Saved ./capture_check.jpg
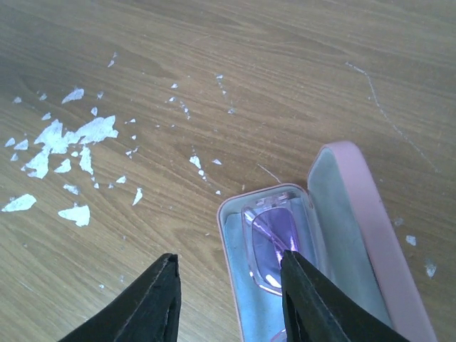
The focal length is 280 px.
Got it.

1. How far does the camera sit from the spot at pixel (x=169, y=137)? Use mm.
254 mm
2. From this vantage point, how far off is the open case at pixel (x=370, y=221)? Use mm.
123 mm
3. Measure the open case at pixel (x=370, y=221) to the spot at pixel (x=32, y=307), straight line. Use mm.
266 mm
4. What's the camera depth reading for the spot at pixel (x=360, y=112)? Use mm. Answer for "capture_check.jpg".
225 mm
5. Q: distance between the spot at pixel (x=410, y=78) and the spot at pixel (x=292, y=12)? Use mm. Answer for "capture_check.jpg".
126 mm
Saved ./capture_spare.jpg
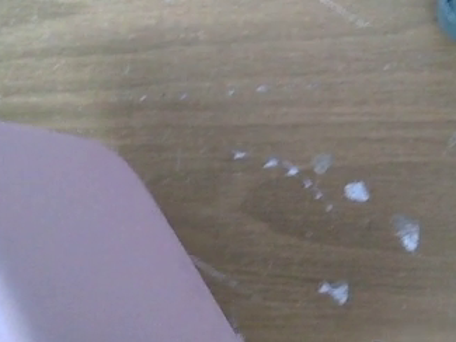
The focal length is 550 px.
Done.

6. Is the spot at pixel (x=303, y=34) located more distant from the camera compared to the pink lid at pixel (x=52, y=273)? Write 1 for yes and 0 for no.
1
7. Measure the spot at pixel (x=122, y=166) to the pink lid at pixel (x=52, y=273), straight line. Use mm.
68 mm
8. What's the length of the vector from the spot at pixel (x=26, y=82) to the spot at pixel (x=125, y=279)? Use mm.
96 mm
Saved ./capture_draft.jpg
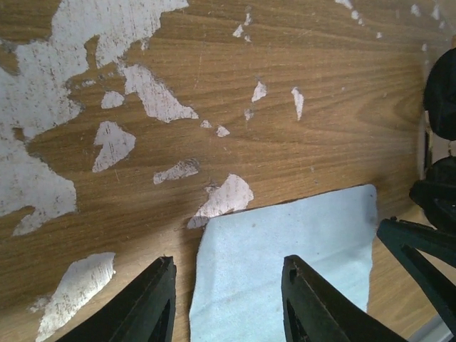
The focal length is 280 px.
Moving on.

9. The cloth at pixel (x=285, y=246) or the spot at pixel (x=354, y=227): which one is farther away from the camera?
The spot at pixel (x=354, y=227)
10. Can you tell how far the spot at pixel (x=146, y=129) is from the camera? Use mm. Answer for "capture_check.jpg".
261 mm
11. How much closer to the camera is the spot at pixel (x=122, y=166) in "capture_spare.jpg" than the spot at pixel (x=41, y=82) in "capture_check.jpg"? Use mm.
136 mm
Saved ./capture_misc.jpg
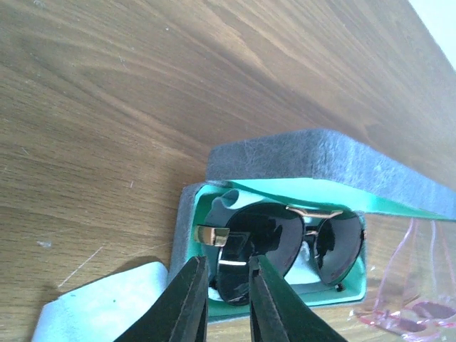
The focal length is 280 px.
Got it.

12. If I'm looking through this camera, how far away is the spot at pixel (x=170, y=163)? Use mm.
143 mm
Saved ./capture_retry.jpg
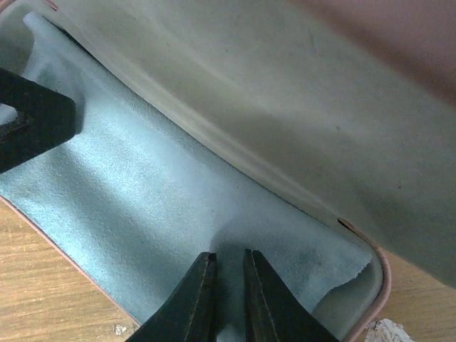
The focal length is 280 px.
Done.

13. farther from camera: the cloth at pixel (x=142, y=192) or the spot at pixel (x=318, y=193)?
The cloth at pixel (x=142, y=192)
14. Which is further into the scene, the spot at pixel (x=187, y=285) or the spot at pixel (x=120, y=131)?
The spot at pixel (x=120, y=131)
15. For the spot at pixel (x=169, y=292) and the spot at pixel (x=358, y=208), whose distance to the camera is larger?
The spot at pixel (x=169, y=292)
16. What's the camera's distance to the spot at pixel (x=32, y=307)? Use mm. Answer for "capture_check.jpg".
229 mm
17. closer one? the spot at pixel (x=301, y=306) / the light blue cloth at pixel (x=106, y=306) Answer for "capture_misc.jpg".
The spot at pixel (x=301, y=306)
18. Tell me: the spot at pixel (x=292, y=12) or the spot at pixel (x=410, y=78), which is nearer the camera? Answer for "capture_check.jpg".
The spot at pixel (x=410, y=78)
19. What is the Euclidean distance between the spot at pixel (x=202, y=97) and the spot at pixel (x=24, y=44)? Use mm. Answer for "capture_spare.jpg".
66 mm
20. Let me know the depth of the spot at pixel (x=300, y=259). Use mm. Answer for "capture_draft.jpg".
87 mm
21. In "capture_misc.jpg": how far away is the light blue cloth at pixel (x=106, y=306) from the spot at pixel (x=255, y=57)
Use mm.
167 mm
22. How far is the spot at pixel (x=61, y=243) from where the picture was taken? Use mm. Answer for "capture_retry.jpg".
94 mm
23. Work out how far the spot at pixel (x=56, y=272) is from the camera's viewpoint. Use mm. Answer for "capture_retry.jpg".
112 mm
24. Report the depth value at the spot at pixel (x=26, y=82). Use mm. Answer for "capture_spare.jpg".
195 mm
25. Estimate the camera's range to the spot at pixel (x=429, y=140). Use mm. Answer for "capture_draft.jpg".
200 mm
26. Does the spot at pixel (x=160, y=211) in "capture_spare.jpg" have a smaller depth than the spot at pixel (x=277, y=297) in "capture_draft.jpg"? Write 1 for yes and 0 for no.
0
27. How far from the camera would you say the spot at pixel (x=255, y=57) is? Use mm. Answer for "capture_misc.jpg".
187 mm
